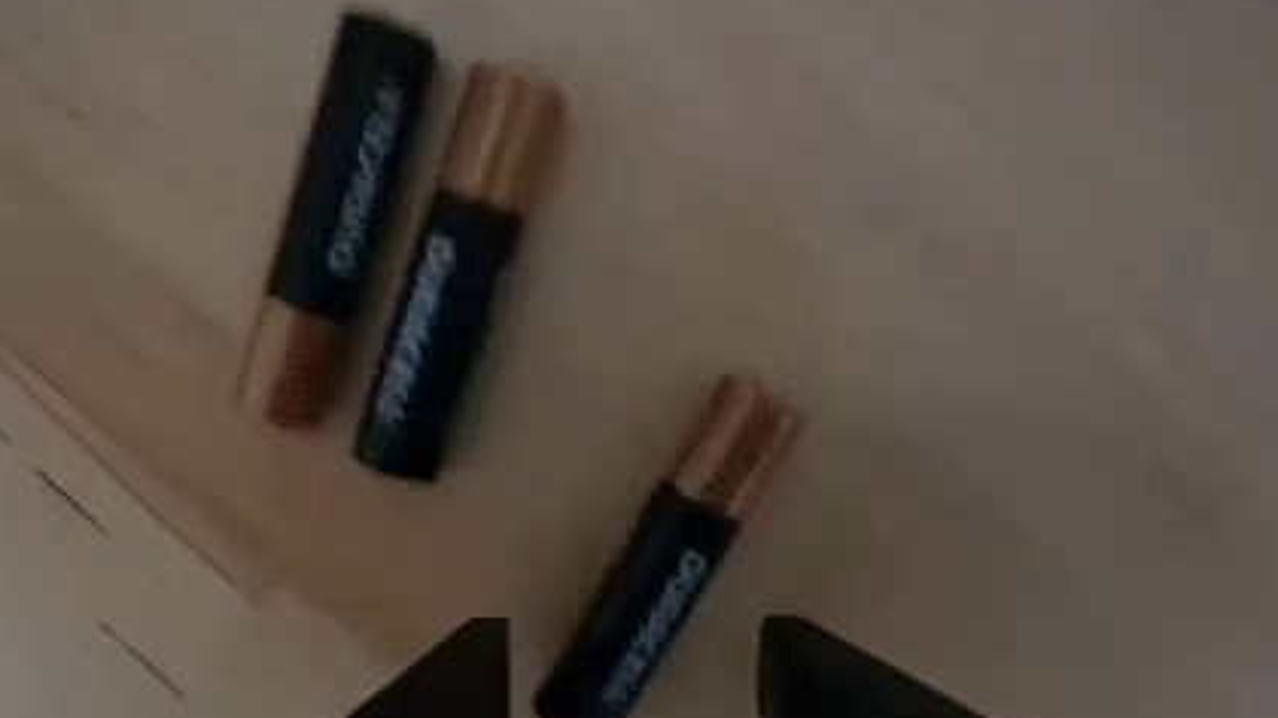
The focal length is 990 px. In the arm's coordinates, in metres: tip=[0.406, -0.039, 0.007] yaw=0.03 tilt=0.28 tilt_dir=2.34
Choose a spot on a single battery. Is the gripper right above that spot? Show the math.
Single battery: at (658, 558)
Where the gripper would land: (628, 664)
Offset right in the picture ≈ 0.003 m
Offset up in the picture ≈ 0.013 m
Picture right, in the arm's axes = (cos(yaw), sin(yaw)) = (cos(0.03), sin(0.03)) = (1.000, 0.030)
Picture up, in the arm's axes = (-sin(yaw), cos(yaw)) = (-0.030, 1.000)
Move = offset right * picture right + offset up * picture up = 0.003 * (1.000, 0.030) + 0.013 * (-0.030, 1.000) = (0.003, 0.013) m
New position = tip + move = (0.406, -0.039) + (0.003, 0.013) = (0.409, -0.026) m
Distance to move = sqrt(0.003^2 + 0.013^2) = 0.013 m
Lined up (within 0.02 m)? 0.013 < 0.02, so yes
